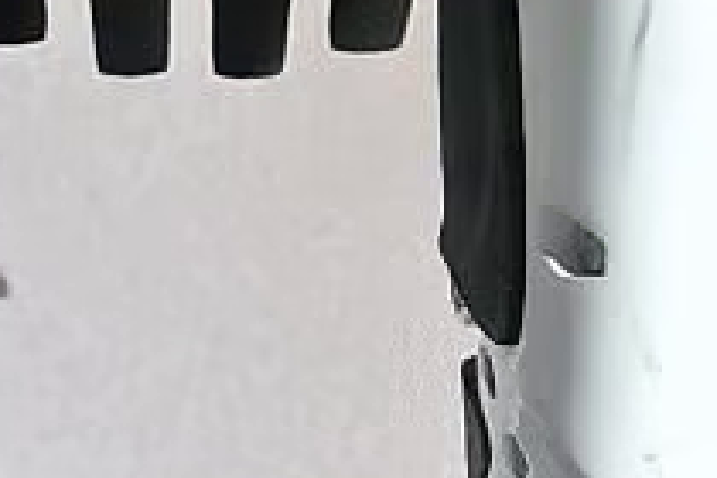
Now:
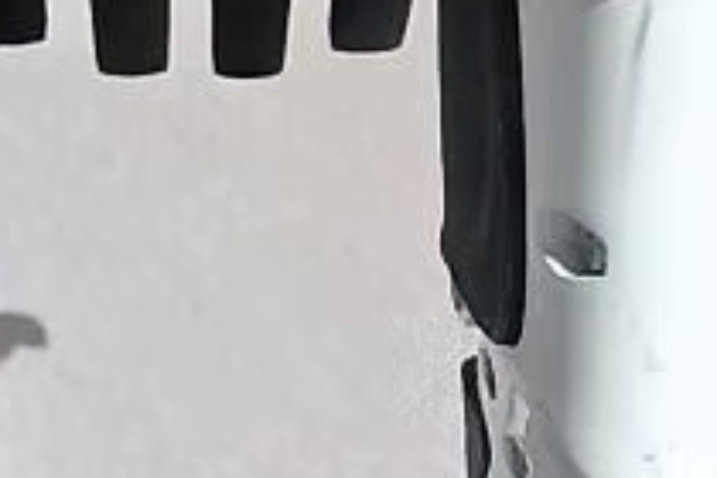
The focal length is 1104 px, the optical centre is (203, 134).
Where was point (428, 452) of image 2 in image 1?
[329, 361]
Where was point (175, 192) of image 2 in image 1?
[88, 108]
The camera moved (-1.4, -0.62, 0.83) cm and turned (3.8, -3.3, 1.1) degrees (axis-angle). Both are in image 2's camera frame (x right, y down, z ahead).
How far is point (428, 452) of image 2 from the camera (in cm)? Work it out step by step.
Match in image 1: (329, 361)
Lens distortion: small
With the camera's turn undone = (329, 361) rotated by (-3.8, 3.3, -1.1) degrees = (402, 438)
Disparity in x = 402 − 428 = -26 px
Pixels from centre = 402 − 203 = 199 px
Depth = (focal length × move right − pixels from centre × move ahead) / disparity = (1104 × (-1.4) − 199 × 0.83) / (-26) = (-1545.6 − 165.17) / (-26) = -1710.77 / (-26) = 65.8 cm
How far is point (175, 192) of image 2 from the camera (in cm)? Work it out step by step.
Match in image 1: (88, 108)
Lens distortion: small
With the camera's turn undone = (88, 108) rotated by (-3.8, 3.3, -1.1) degrees = (152, 183)
Disparity in x = 152 − 175 = -23 px
Pixels from centre = 152 − 203 = -51 px
Depth = (focal length × move right − pixels from centre × move ahead) / disparity = (1104 × (-1.4) − (-51) × 0.83) / (-23) = (-1545.6 − (-42.33)) / (-23) = -1503.27 / (-23) = 65.4 cm
